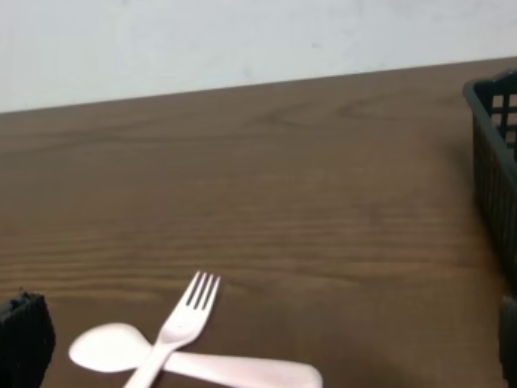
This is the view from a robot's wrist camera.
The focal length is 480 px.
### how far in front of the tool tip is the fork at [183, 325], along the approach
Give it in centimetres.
15.4

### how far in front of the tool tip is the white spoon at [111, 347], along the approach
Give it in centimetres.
14.2

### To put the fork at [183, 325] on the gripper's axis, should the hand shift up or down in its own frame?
down

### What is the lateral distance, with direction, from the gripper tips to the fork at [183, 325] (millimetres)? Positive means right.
-53

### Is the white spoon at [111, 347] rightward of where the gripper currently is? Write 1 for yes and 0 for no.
0

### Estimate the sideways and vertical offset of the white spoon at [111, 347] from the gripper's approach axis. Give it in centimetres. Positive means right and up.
-9.7, -16.8

